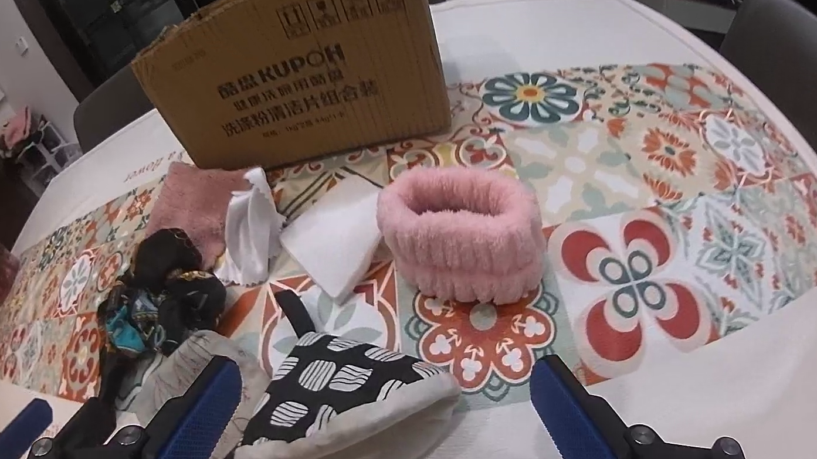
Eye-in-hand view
Cutting the print down the middle and keeping only the right piece, would you still have most of the white tissue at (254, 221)?
(1) yes
(2) no
(2)
Rebuilding this photo as paper cutout layers, should the white tissue be placed in front of the fluffy pink headband?
(1) no
(2) yes
(1)
To make the fluffy pink headband bump the white tissue by a sideways shove, should the shove go rightward or leftward, as the camera sees it?
(1) leftward
(2) rightward
(1)
First claim: the fluffy pink headband is nearer the camera than the white tissue. Second claim: the white tissue is nearer the camera than the fluffy pink headband. Which is true, the first claim or the second claim?
(1) the first claim
(2) the second claim
(1)
